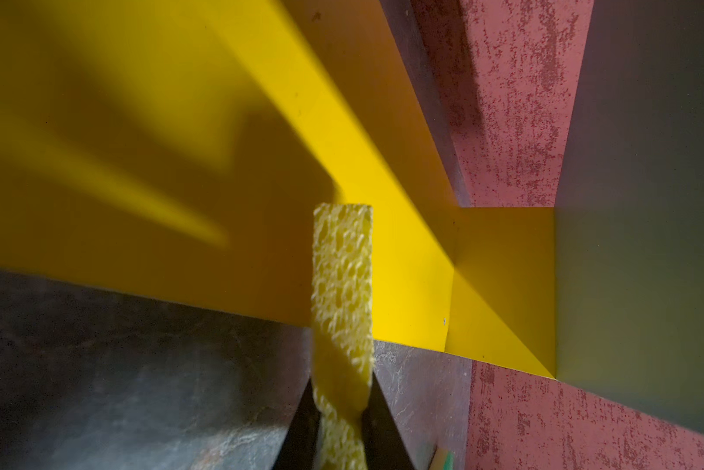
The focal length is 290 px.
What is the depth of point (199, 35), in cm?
8.5
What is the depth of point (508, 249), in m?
0.399
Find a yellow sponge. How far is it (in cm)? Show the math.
Position in the image: (341, 445)
Edges: (312, 342), (372, 342)
Size in the image = 372 - 312 = 60 px
Physical size ~ 1.6 cm
Distance = focal length * physical size / size in the image = 290 * 1.6 / 60 = 7.7 cm
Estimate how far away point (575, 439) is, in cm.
60.6
